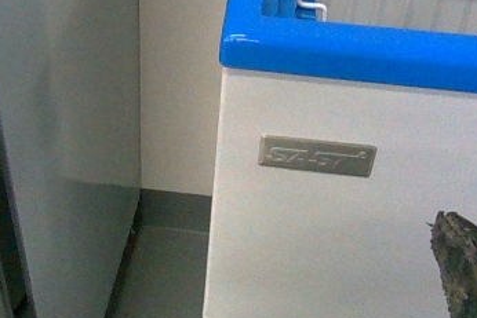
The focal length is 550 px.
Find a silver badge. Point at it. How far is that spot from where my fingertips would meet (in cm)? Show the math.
Where the fingertips would meet: at (213, 228), depth ≈ 10.2 cm
Silver badge: at (316, 157), depth ≈ 33.5 cm
Forward = object depth − fingertip depth = 33.5 − 10.2 = 23.3 cm
Right of the fingertips ≈ 8.3 cm
Down from the fingertips ≈ 0.6 cm
Straight-line distance = √(forward² + right² + down²) = √(23.3² + 8.3² + 0.6²) = 24.7 cm
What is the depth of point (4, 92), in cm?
44.0
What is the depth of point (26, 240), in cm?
53.0
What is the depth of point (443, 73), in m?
0.290
